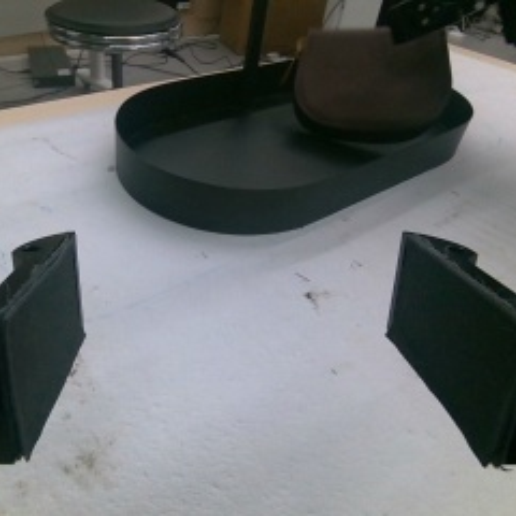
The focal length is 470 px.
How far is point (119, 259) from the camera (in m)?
0.236
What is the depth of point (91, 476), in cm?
15.1
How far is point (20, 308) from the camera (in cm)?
7.5
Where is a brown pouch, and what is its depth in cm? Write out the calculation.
Location: (370, 82)
Opposite edges: (295, 84), (450, 84)
Size in the image = 450 - 295 = 155 px
Physical size ≈ 10.4 cm
Distance = focal length · physical size / size in the image = 470 · 10.4 / 155 = 31.5 cm
